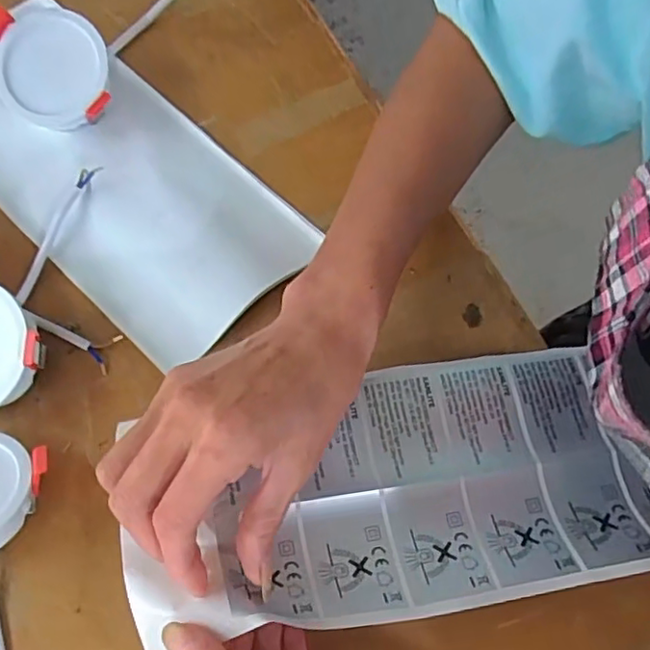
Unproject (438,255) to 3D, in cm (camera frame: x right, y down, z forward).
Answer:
(6.7, -3.8, 37.3)

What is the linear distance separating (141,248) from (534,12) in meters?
0.240

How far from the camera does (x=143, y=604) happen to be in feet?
0.817

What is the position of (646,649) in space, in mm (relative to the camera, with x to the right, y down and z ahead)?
(154, 157, 277)

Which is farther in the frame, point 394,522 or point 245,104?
point 245,104

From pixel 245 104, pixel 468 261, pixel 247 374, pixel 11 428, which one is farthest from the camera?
pixel 245 104

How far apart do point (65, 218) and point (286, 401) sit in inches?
9.04

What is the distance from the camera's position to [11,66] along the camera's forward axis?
0.408 meters

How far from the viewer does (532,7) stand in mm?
306

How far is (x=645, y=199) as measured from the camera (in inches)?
9.71

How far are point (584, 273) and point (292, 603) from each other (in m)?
1.122

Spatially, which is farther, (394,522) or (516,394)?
(516,394)

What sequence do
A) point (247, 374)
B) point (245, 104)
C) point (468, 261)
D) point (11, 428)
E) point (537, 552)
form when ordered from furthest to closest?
point (245, 104) > point (468, 261) > point (11, 428) > point (537, 552) > point (247, 374)

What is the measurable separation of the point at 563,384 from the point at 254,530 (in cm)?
19.1

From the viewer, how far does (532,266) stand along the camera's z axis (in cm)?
123.3

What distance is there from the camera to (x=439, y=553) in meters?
0.281

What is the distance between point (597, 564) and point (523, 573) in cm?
3.6

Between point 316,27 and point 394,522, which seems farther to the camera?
point 316,27

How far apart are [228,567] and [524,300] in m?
1.086

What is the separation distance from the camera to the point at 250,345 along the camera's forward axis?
0.860 ft

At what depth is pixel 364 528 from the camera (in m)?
0.285

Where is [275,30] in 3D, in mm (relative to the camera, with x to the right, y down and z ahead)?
(-36, -201, 455)

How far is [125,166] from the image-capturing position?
0.401 m
